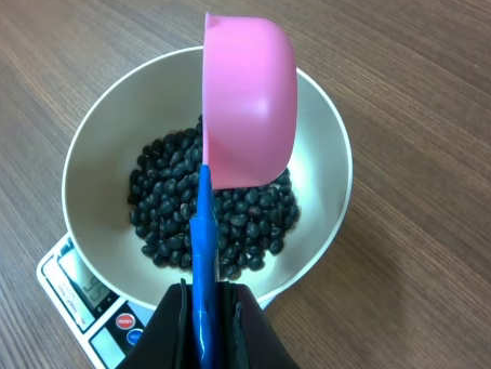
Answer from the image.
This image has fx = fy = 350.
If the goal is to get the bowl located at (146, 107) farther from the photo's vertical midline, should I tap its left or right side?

Right.

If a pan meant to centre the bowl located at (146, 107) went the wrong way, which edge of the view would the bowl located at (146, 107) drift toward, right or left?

Left.

